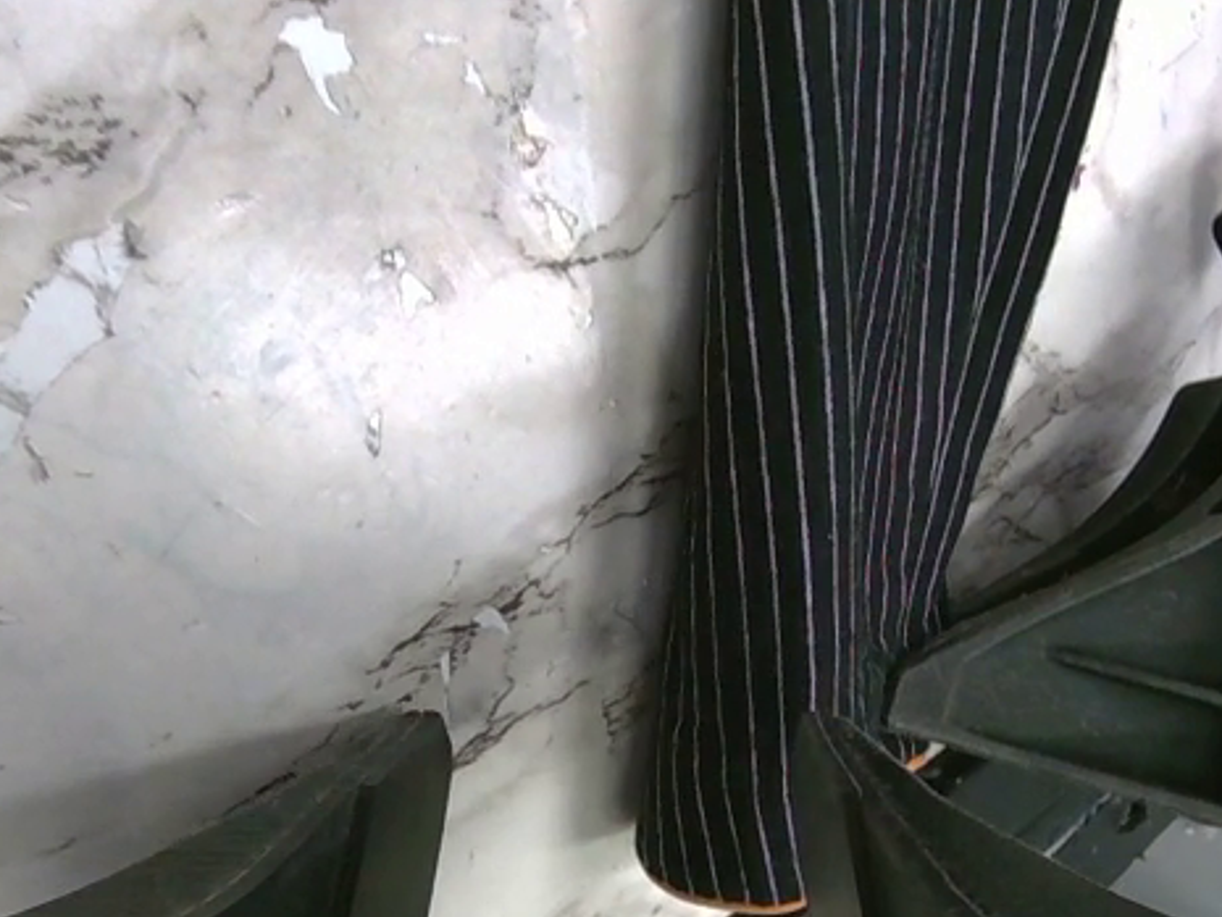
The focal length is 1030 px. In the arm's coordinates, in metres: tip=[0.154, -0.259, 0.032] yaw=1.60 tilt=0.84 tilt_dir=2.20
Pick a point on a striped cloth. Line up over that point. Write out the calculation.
Striped cloth: at (907, 111)
Going straight down, the gripper lands at: (524, 683)
Gap right in the image: about 0.062 m
Gap up in the image: about 0.082 m
Image right, in the arm's axes = (cos(yaw), sin(yaw)) = (cos(1.60), sin(1.60)) = (-0.029, 1.000)
Image up, in the arm's axes = (-sin(yaw), cos(yaw)) = (-1.000, -0.029)
Move = gap right * image right + gap up * image up = 0.062 * (-0.029, 1.000) + 0.082 * (-1.000, -0.029) = (-0.084, 0.060) m
New position = tip + move = (0.154, -0.259) + (-0.084, 0.060) = (0.070, -0.199) m
Length of the move = sqrt((-0.084)^2 + 0.060^2) = 0.103 m
Lined up before the move (within 0.02 m)? 0.103 >= 0.02, so no
